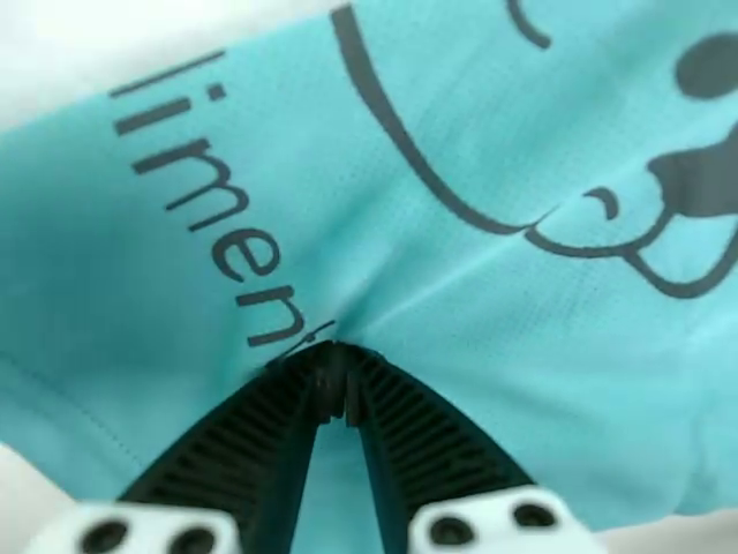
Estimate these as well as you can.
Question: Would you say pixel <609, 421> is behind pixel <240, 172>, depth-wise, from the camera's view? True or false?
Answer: True

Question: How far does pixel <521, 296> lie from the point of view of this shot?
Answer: Estimated at 12.7 centimeters.

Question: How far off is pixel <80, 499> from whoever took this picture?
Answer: The camera is 14.4 centimeters from pixel <80, 499>.

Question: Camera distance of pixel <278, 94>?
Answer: About 10.3 centimeters from the camera.

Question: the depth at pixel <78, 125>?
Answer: Roughly 10.3 centimeters from the viewpoint.

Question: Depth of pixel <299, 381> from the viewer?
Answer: Roughly 11.3 centimeters.

